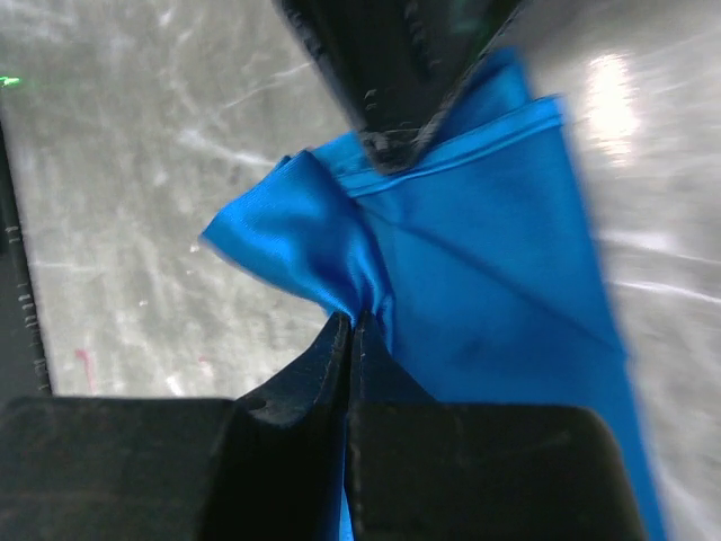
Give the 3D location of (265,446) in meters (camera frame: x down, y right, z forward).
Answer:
(0.018, -0.010, 0.044)

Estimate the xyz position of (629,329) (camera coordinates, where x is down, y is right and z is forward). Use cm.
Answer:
(1.9, 7.9, 13.4)

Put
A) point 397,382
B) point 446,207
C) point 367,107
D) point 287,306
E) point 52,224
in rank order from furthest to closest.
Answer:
point 52,224 > point 287,306 > point 446,207 > point 367,107 > point 397,382

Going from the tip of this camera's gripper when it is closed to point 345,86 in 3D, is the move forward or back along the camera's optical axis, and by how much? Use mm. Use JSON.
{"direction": "back", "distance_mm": 40}

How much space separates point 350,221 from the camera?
14.5cm

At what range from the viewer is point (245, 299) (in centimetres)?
18.7

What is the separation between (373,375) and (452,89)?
0.252 ft

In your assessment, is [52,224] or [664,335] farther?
[52,224]

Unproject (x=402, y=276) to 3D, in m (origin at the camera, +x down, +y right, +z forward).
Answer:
(0.003, 0.012, 0.154)

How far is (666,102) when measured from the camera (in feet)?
0.397

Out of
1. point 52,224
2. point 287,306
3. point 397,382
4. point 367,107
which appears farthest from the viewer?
point 52,224

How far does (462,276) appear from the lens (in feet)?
0.485

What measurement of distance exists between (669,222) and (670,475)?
79 mm

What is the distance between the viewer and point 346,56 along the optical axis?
104 mm

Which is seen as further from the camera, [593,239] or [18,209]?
[18,209]

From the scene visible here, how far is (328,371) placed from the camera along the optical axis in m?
0.092

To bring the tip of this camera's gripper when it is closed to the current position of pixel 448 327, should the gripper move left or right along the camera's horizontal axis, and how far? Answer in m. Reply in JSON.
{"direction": "right", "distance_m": 0.033}

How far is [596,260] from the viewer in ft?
0.436

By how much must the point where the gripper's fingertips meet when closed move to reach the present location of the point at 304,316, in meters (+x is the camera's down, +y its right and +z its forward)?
(0.001, -0.020, 0.028)

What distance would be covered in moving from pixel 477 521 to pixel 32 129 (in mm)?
274

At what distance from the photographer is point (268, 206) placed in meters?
0.138

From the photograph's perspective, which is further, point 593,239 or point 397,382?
point 593,239

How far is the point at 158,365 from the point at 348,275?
0.418ft

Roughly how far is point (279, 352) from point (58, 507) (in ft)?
0.516

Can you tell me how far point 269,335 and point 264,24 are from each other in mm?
120

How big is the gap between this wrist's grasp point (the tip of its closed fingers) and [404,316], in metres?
0.020

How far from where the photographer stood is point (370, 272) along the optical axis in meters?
0.145
